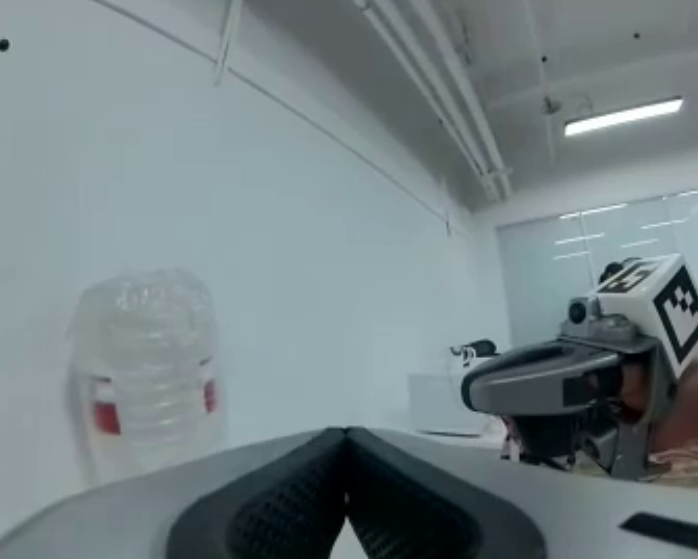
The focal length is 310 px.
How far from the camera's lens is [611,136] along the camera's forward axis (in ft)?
8.752

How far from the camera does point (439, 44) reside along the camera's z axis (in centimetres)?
145.6

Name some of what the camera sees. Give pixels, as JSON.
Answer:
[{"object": "water bottle", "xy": [150, 368]}]

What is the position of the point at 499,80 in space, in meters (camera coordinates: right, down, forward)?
(1.450, -1.913, 2.549)

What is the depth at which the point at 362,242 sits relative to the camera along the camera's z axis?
1521mm

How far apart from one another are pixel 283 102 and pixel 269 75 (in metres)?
0.130

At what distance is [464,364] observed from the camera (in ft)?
3.887

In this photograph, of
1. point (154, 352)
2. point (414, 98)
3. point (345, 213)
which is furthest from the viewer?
point (414, 98)

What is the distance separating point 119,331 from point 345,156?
1.354m

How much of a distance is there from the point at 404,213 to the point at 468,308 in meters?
1.318

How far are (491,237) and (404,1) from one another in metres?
2.666

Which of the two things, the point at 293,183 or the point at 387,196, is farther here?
the point at 387,196

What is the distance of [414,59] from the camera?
1.566 meters

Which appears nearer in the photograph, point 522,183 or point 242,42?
point 242,42

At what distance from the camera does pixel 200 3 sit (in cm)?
87.3

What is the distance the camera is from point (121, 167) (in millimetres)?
659

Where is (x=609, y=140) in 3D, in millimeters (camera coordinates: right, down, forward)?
(2842, -1513, 2684)

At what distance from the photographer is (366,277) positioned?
1504 mm
